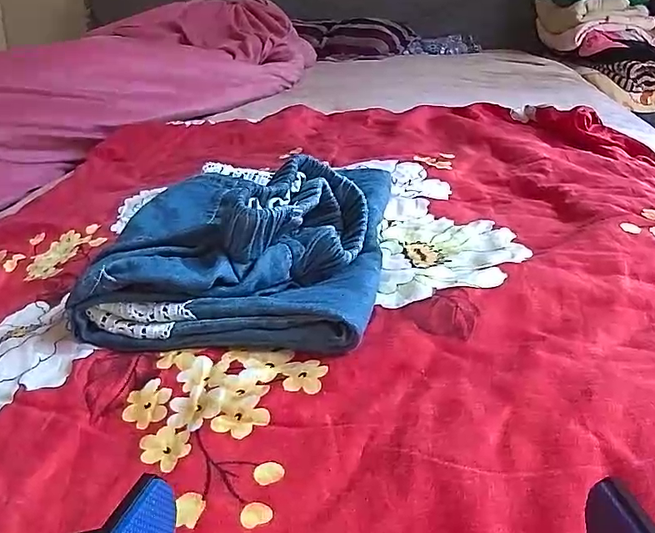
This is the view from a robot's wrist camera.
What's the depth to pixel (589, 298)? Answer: about 274 mm
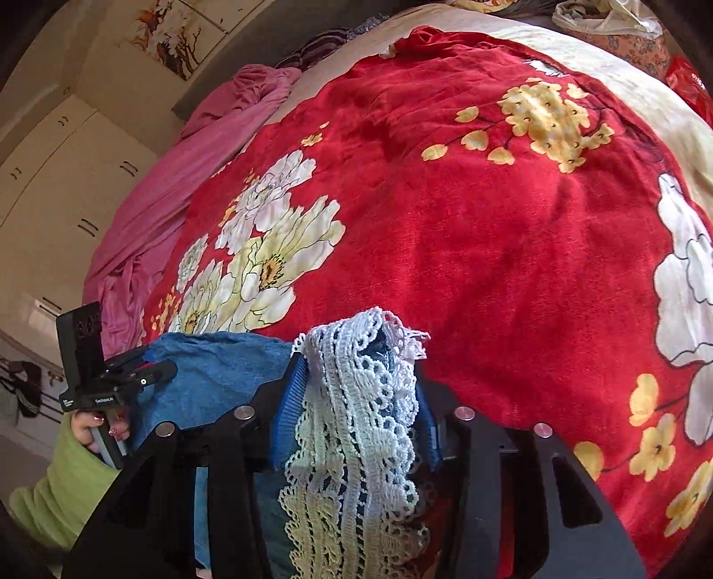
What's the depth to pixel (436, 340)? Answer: about 109 mm
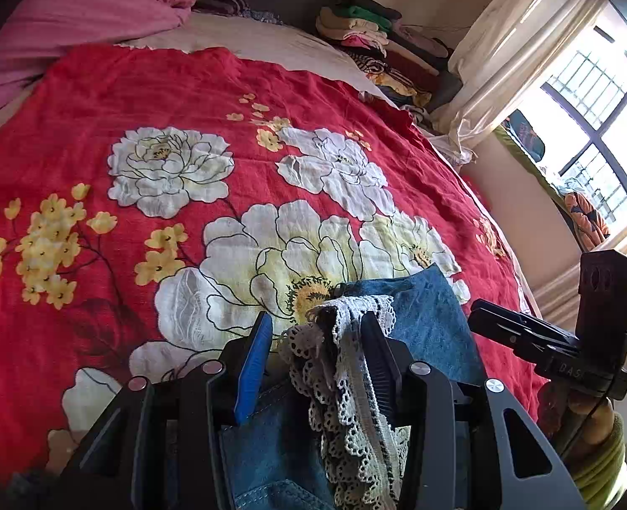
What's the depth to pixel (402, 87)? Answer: about 1391 mm
